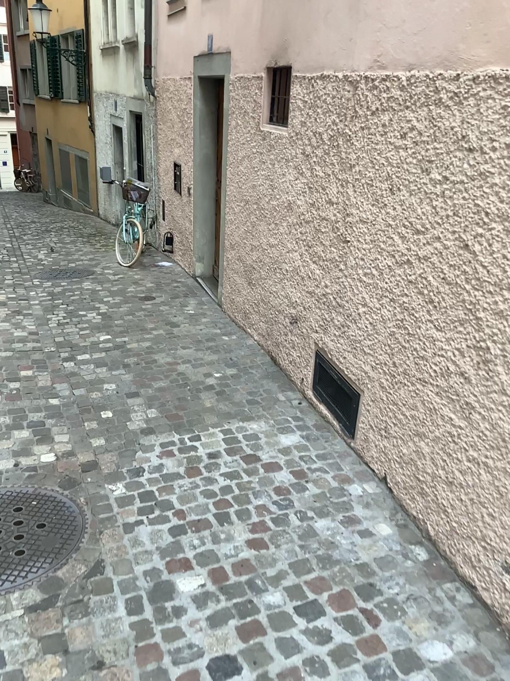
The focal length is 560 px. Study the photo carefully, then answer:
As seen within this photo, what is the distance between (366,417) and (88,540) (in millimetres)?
1451

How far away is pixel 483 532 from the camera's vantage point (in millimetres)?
2016

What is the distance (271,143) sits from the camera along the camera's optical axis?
395 cm

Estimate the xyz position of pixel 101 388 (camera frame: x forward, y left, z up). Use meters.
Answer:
(3.75, 1.02, -0.37)

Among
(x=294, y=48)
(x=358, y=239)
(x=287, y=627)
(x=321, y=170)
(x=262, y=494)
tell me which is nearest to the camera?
(x=287, y=627)

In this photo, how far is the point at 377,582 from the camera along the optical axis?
215 cm

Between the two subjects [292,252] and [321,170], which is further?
[292,252]

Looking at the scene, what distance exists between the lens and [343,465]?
9.59ft

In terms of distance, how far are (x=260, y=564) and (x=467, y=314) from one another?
1.24 m

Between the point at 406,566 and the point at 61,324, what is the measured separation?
367 cm

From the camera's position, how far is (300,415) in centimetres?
344

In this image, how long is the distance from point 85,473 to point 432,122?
2.23m

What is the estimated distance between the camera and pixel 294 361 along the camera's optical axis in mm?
3779

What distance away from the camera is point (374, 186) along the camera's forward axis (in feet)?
8.74

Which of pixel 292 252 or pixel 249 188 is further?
pixel 249 188

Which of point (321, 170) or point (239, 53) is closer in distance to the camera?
point (321, 170)

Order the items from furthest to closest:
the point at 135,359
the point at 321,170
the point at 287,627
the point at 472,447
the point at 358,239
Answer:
1. the point at 135,359
2. the point at 321,170
3. the point at 358,239
4. the point at 472,447
5. the point at 287,627

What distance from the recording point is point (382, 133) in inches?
101

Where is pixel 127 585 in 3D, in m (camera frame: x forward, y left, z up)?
(2.08, 0.47, -0.93)

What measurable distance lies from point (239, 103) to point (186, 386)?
7.36 feet

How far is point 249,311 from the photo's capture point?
468 centimetres

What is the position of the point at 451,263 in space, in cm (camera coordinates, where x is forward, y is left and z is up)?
(213, -75, 26)

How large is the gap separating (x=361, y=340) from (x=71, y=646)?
1.84m
